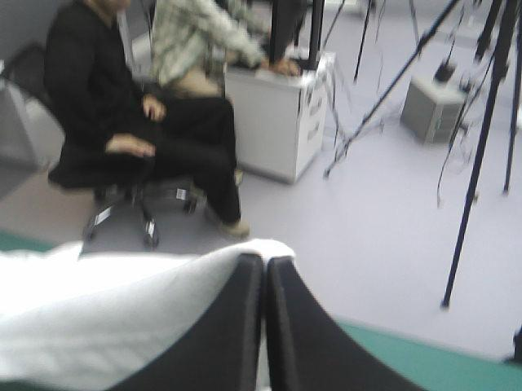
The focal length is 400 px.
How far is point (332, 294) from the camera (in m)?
1.519
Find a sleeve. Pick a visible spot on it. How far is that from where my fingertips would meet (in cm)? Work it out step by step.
Where the fingertips would meet: at (264, 282), depth ≈ 12.2 cm
Sleeve: at (69, 57), depth ≈ 116.6 cm
Ahead = object depth - fingertip depth = 116.6 - 12.2 = 104.4 cm
Right of the fingertips ≈ -54.7 cm
Down from the fingertips ≈ -37.5 cm
Distance = sqrt(ahead^2 + right^2 + down^2) = sqrt(104.4^2 + (-54.7)^2 + (-37.5)^2) = 123.7 cm
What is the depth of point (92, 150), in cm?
137.7
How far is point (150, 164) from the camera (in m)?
1.406
